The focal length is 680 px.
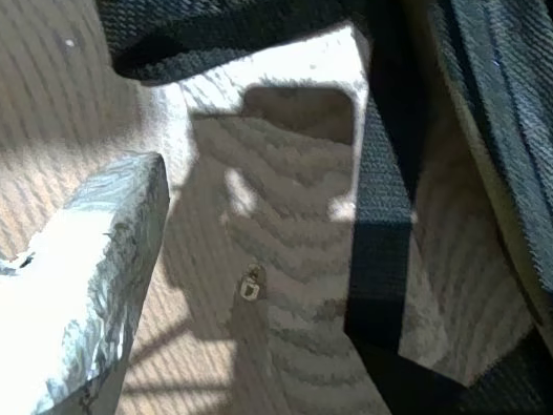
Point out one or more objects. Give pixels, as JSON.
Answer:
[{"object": "black strap", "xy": [378, 234]}]

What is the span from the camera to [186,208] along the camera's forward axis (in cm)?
31.4

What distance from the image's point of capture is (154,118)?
0.31 m

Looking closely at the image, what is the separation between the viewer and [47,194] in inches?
12.45

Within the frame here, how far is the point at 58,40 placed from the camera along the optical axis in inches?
11.93

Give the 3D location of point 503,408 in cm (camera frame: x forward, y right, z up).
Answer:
(19.1, 6.7, -5.9)

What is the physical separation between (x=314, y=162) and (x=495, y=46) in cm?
16.1

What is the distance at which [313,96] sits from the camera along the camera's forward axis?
0.30 meters

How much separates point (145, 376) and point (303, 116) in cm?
14.6

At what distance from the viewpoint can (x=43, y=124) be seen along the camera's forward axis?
0.31m

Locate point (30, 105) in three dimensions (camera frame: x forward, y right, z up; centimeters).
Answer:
(30.9, -10.4, 4.3)

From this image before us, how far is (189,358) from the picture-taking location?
1.088 ft

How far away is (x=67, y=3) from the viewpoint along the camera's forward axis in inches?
11.81
